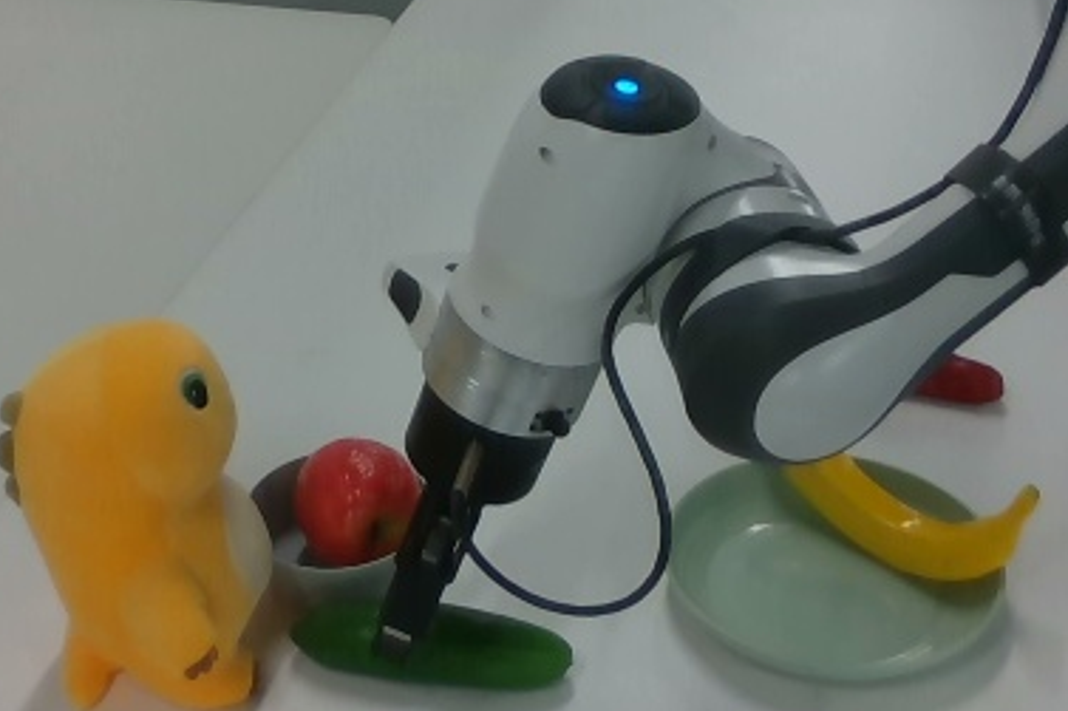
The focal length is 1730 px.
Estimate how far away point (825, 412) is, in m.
0.753
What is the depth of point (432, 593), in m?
0.886
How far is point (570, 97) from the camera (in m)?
0.771
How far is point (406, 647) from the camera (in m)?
0.948
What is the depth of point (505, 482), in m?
0.881
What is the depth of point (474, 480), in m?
0.878
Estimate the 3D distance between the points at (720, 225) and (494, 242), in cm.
10.4
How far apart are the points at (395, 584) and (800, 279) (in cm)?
26.5
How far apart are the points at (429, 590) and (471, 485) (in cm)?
5.8
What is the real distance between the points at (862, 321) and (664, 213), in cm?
10.3
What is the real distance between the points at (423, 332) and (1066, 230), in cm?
30.3
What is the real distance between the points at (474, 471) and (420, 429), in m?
0.036
